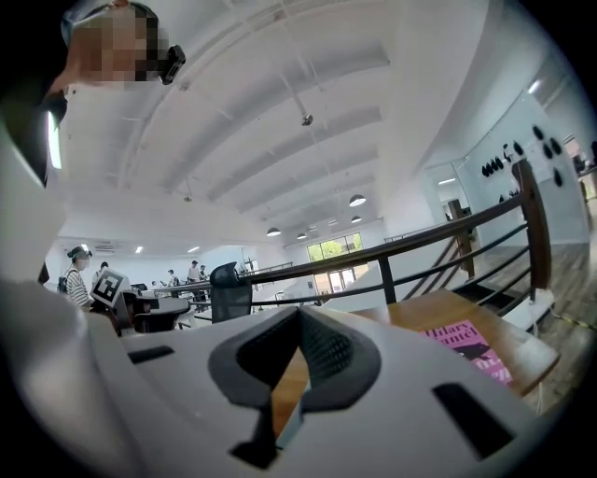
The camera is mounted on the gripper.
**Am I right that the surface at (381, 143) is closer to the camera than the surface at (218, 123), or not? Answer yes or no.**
no

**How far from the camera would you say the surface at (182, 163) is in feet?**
8.2 feet

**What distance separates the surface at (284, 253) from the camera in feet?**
20.4 feet

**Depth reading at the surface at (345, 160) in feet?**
12.9 feet

